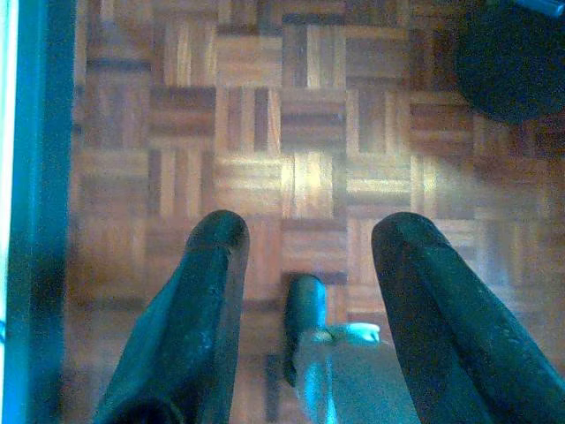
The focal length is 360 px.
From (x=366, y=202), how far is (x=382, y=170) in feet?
0.228

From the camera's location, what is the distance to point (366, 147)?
684 millimetres

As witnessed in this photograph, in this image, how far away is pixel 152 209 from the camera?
0.660 meters

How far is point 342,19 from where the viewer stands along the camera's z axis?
69.2 cm

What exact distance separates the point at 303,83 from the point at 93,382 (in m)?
0.657

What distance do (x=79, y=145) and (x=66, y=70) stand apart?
0.137m

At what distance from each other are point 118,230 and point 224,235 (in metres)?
0.640

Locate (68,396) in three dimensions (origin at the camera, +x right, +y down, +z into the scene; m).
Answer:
(-0.378, 0.320, 0.625)

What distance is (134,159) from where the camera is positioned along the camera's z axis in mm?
665

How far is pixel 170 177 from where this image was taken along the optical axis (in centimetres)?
66.5

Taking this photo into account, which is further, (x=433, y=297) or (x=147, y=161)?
(x=147, y=161)

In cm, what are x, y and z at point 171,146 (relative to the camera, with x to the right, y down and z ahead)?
(-21.1, -12.2, 66.9)

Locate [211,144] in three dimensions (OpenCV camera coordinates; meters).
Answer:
(-0.138, -0.126, 0.671)

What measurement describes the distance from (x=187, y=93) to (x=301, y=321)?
0.462 meters

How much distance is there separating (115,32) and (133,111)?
0.517 ft

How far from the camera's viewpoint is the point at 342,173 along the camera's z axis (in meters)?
0.678

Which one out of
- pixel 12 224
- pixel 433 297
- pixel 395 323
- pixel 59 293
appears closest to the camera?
pixel 433 297

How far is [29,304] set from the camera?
23.22 inches

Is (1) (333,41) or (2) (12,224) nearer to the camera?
(2) (12,224)

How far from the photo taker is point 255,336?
0.653m

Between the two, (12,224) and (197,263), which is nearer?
(197,263)

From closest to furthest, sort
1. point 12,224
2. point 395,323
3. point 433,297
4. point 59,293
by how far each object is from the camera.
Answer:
point 433,297 < point 395,323 < point 12,224 < point 59,293

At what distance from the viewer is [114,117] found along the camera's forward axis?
2.194 ft
